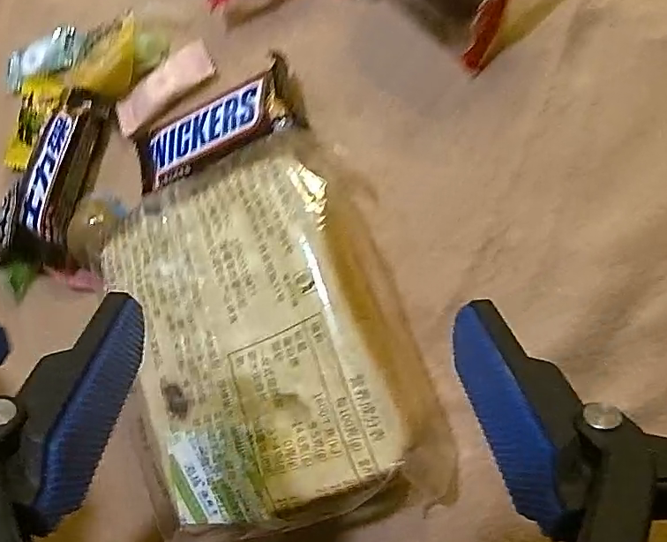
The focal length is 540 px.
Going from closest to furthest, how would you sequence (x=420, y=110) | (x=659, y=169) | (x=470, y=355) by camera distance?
(x=470, y=355) < (x=659, y=169) < (x=420, y=110)

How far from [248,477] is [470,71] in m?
0.14

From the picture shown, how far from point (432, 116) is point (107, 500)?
18.7cm

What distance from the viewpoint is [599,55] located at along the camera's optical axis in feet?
0.48

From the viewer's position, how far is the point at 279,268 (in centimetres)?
14.8

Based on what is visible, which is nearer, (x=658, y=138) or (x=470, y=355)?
(x=470, y=355)

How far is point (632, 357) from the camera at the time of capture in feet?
0.45

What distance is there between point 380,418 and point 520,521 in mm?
59

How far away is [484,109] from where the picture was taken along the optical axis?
159 mm

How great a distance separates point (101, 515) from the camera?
0.19 metres

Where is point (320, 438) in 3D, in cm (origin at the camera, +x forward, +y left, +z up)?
(13.8, 0.3, -4.4)

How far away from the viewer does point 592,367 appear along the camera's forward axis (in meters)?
0.14

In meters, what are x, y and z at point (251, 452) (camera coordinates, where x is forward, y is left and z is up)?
(0.143, 0.022, -0.051)

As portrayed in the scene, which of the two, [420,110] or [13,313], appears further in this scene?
[13,313]

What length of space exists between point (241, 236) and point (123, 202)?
0.07 m

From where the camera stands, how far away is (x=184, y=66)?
196 millimetres

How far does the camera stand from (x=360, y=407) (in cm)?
13.7

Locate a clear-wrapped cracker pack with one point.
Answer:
(273,341)
